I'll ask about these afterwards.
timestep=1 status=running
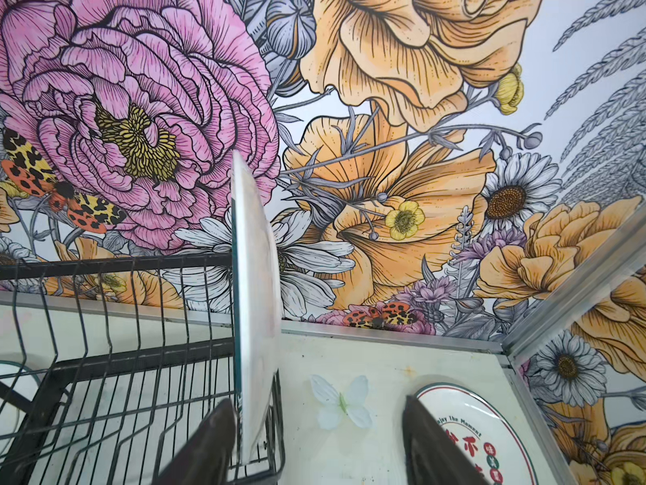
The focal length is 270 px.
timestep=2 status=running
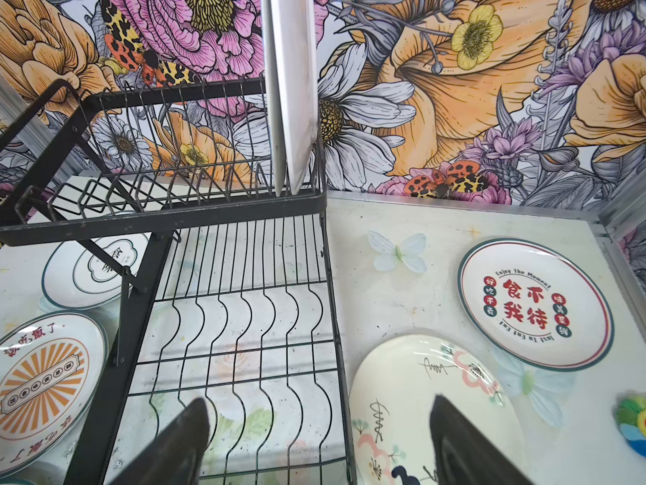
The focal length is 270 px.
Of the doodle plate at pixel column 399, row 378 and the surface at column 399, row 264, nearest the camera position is the doodle plate at pixel column 399, row 378.
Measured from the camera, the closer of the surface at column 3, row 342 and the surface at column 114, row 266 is the surface at column 114, row 266.
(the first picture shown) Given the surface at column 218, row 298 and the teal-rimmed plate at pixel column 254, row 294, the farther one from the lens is the surface at column 218, row 298.
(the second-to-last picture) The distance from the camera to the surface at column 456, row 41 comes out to 296mm.
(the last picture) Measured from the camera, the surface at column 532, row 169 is 496mm away.
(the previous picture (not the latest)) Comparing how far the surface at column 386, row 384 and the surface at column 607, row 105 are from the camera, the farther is the surface at column 386, row 384.
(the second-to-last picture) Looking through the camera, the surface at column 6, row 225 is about 426mm away.
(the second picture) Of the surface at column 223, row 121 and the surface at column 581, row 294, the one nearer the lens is the surface at column 581, row 294.
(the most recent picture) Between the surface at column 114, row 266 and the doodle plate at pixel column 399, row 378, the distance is 394mm.
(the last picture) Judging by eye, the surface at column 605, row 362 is 362mm from the camera.
